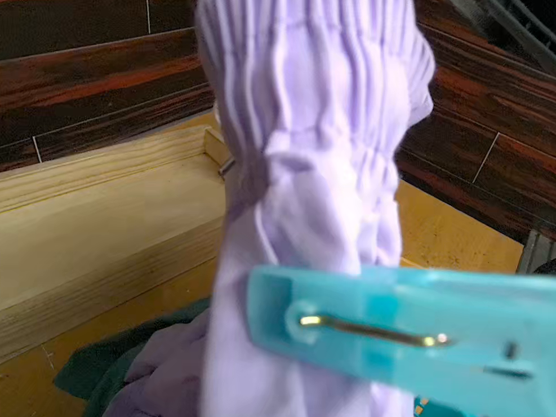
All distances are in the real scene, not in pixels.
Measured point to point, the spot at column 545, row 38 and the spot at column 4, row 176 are 61.1 centimeters apart.
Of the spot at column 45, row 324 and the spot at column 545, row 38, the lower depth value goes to the spot at column 545, row 38.
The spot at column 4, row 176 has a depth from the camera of 55.0 centimeters.
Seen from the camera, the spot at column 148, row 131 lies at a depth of 82.2 centimeters.
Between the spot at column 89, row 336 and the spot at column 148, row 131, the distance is 47.5 centimeters.
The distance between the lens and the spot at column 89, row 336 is 43.9 centimeters.
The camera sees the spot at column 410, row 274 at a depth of 7.6 centimeters.
